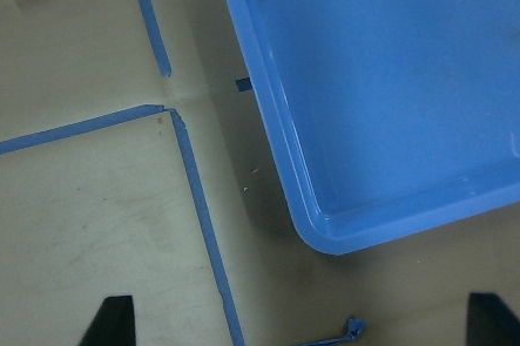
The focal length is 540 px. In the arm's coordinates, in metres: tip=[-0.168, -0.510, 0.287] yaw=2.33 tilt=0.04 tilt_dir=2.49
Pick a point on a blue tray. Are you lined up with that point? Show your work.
Blue tray: pixel (437, 32)
Where the gripper would land: (261, 139)
Gap right in the image ≈ 0.148 m
Gap up in the image ≈ 0.087 m
Image right, in the arm's axes = (cos(yaw), sin(yaw)) = (cos(2.33), sin(2.33)) = (-0.688, 0.725)
Image up, in the arm's axes = (-sin(yaw), cos(yaw)) = (-0.725, -0.688)
Move = gap right * image right + gap up * image up = 0.148 * (-0.688, 0.725) + 0.087 * (-0.725, -0.688) = (-0.165, 0.047) m
Target = tip + move = (-0.168, -0.510) + (-0.165, 0.047) = (-0.333, -0.463) m
Length of the move = sqrt((-0.165)^2 + 0.047^2) = 0.172 m
Lined up (within 0.02 m)? 0.172 >= 0.02, so no
